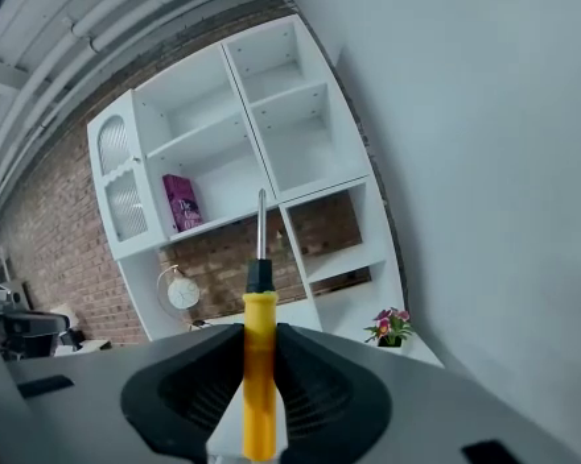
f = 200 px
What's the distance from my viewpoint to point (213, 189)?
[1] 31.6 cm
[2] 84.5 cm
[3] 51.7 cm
2

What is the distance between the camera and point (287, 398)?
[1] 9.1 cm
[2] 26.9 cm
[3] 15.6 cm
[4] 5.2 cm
1

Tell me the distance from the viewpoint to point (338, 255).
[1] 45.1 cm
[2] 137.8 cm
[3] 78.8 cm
3

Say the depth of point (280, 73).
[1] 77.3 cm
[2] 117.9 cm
1

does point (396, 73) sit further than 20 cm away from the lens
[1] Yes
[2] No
1

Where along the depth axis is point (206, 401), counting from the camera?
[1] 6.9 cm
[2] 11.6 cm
1

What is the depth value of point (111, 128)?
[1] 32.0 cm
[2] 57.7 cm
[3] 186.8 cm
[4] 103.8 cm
2

